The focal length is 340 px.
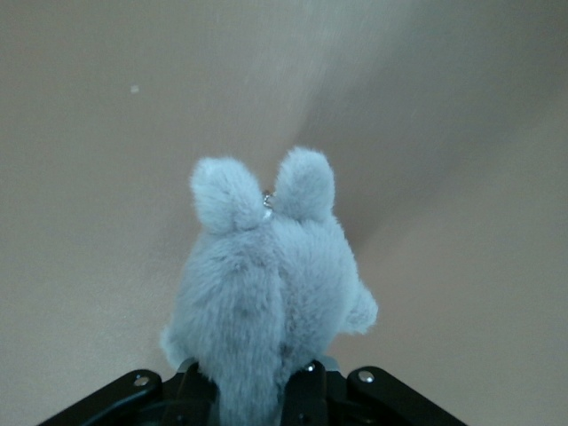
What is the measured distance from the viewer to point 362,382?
0.348ft

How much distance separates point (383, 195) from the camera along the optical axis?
0.215m

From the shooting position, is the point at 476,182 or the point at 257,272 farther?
the point at 476,182

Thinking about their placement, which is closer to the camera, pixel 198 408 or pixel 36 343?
pixel 198 408

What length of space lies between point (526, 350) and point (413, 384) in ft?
0.269

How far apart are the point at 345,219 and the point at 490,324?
0.124 meters

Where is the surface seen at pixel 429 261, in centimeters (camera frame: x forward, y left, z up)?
(22.3, -9.3, -3.1)

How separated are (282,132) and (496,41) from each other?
0.443 ft

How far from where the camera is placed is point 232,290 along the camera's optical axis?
0.124m

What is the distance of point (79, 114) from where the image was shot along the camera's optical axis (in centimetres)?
20.7

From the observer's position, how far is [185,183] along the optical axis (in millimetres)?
214

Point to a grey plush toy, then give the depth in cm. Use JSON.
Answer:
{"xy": [265, 283], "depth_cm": 12.5}

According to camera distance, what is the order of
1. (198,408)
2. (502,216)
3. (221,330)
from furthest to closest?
(502,216) > (221,330) > (198,408)

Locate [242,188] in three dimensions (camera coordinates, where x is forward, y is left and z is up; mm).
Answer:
(133, 17, 10)

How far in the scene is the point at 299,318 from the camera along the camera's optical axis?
12.5cm

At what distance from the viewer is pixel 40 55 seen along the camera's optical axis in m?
0.200

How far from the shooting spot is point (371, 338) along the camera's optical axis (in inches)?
9.16

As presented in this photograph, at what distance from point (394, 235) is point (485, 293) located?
74mm
